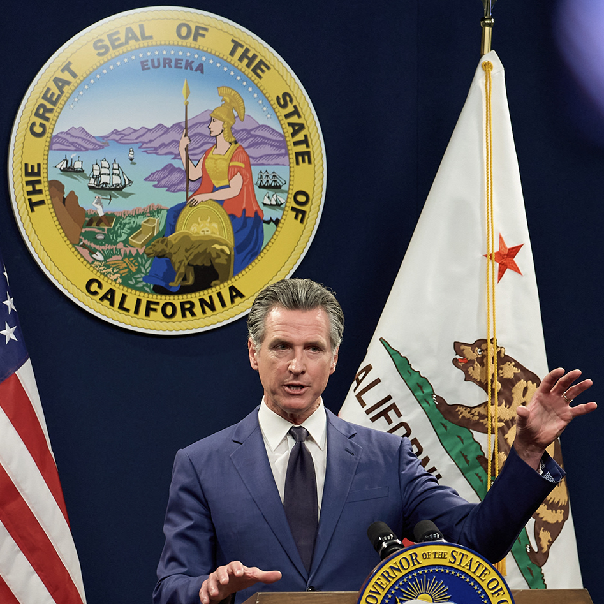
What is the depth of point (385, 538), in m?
9.135
